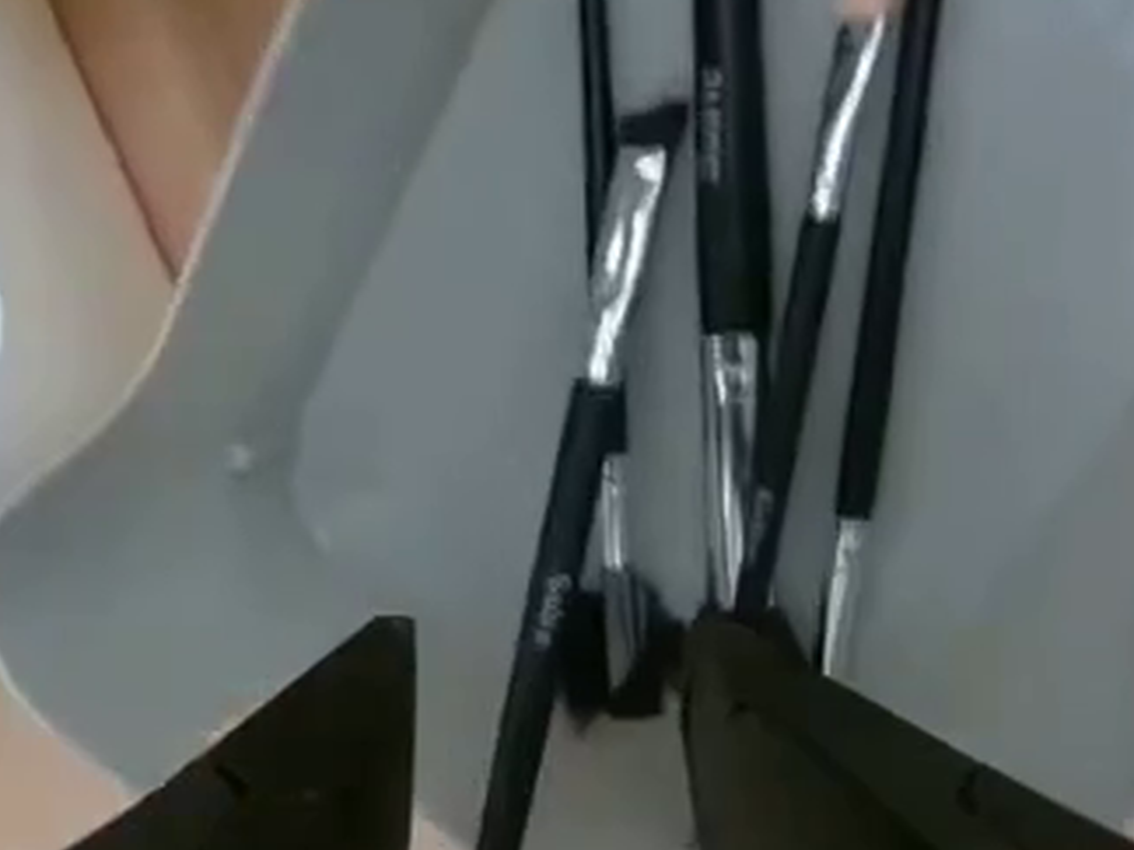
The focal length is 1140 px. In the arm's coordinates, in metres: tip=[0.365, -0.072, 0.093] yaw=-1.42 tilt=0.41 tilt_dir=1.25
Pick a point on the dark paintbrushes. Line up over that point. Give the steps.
Dark paintbrushes: pixel (729, 292)
Spot straight below the gripper: (705, 492)
Gap right in the image ≈ 0.002 m
Gap up in the image ≈ 0.034 m
Image right, in the arm's axes = (cos(yaw), sin(yaw)) = (cos(-1.42), sin(-1.42)) = (0.150, -0.989)
Image up, in the arm's axes = (-sin(yaw), cos(yaw)) = (0.989, 0.150)
Move = gap right × image right + gap up × image up = 0.002 × (0.150, -0.989) + 0.034 × (0.989, 0.150) = (0.034, 0.003) m
Goal = tip + move = (0.365, -0.072) + (0.034, 0.003) = (0.399, -0.069) m
Distance to move = √(0.034² + 0.003²) = 0.034 m
Lined up before moving (within 0.02 m)? 0.034 ≥ 0.02, so no
